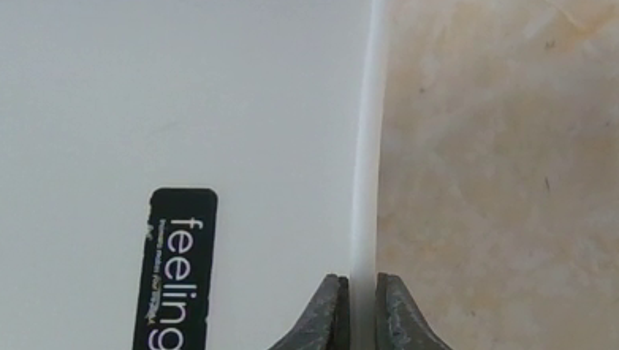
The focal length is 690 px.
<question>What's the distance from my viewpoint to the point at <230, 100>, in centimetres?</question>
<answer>about 17.5 cm</answer>
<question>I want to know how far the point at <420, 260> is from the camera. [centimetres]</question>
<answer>about 42.4 cm</answer>
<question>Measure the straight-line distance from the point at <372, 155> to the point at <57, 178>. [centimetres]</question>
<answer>about 7.7 cm</answer>
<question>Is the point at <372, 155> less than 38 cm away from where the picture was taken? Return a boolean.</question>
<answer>true</answer>
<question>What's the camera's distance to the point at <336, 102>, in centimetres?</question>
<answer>about 17.0 cm</answer>
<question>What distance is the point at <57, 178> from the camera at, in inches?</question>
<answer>about 6.9 in</answer>
